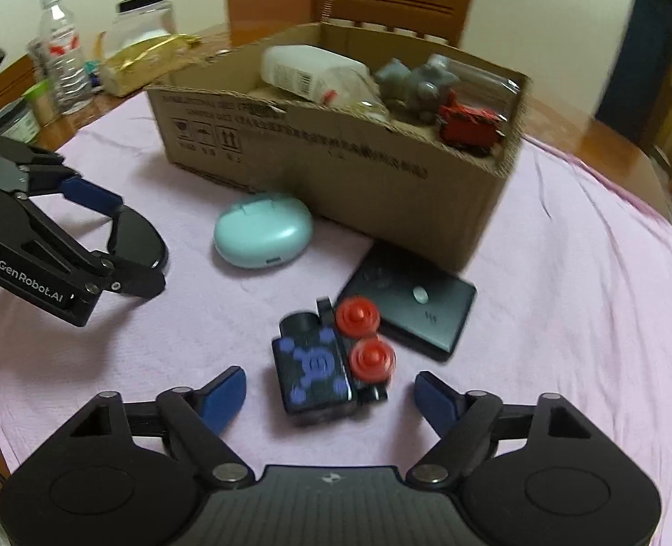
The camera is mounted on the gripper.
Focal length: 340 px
I need to know which of point 132,232 and the black cube toy located at 320,371 is farther from the camera. Answer: point 132,232
How far does the camera sit from point 478,71, in cm? Answer: about 26.6 centimetres
Determine whether point 586,360 is located at a distance greater than 9 centimetres from the camera. Answer: yep
Of point 87,358 and point 57,207, which is a longer way from the camera? Answer: point 57,207
I'd like the distance from the camera to point 388,159. Give it in cm. Answer: about 15.4 centimetres
What's the distance to point 314,223 from the camera position, in cm? Answer: about 21.4 centimetres
I need the actual distance from point 478,71 to the black cube toy located at 320,371, not the on-screen one. Give it in cm. Answer: about 31.0 centimetres
